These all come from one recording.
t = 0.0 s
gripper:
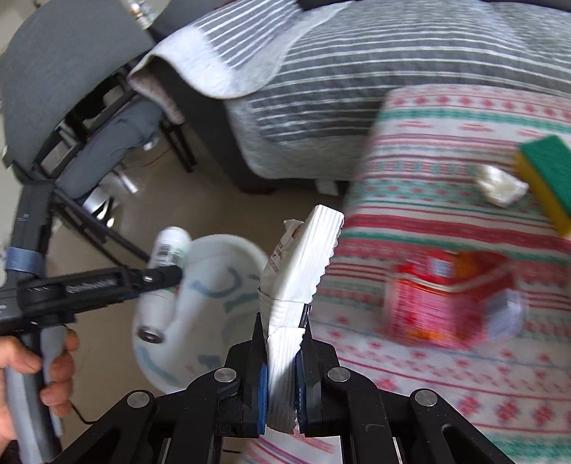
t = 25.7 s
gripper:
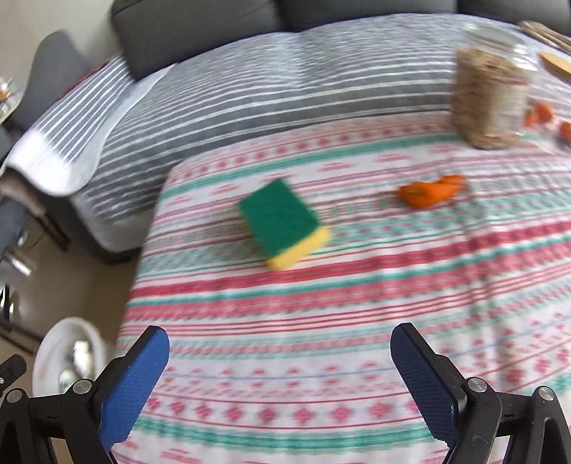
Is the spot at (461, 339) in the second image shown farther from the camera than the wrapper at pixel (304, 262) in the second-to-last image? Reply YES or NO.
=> YES
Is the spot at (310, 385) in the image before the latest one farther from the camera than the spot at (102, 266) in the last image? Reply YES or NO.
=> NO
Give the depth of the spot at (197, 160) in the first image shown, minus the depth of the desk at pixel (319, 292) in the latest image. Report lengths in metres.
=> 1.035 metres
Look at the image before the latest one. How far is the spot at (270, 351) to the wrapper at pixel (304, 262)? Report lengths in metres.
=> Around 0.034 metres
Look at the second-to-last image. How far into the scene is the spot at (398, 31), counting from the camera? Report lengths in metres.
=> Around 0.260 metres
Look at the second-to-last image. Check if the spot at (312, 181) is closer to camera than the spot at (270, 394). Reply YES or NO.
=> NO
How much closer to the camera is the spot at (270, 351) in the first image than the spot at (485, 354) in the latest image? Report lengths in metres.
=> 0.058 metres
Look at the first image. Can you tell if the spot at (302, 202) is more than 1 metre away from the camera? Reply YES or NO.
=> NO
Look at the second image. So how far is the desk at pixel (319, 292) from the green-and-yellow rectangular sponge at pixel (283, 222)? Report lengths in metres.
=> Around 0.069 metres
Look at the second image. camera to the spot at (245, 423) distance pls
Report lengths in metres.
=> Around 0.165 metres
